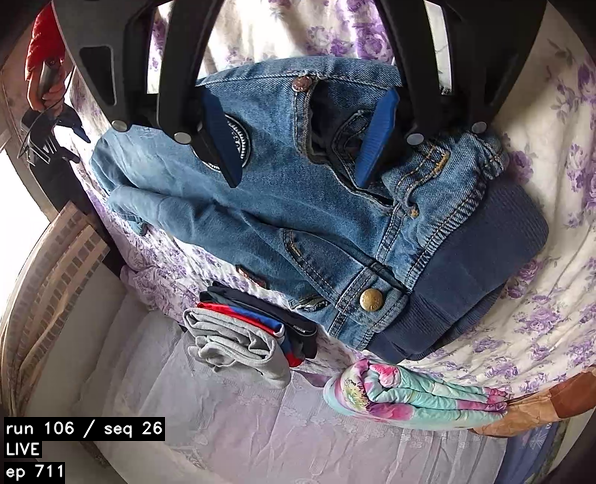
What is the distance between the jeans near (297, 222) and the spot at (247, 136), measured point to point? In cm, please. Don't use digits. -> Eight centimetres
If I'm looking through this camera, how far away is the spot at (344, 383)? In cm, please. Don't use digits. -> Forty centimetres
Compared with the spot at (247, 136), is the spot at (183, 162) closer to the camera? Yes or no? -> No
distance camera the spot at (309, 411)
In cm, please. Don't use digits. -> Sixty-four centimetres
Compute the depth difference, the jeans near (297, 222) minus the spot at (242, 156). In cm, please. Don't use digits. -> Four centimetres
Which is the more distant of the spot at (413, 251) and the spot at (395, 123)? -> The spot at (413, 251)
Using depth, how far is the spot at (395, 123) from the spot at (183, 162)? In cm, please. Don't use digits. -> Eighteen centimetres
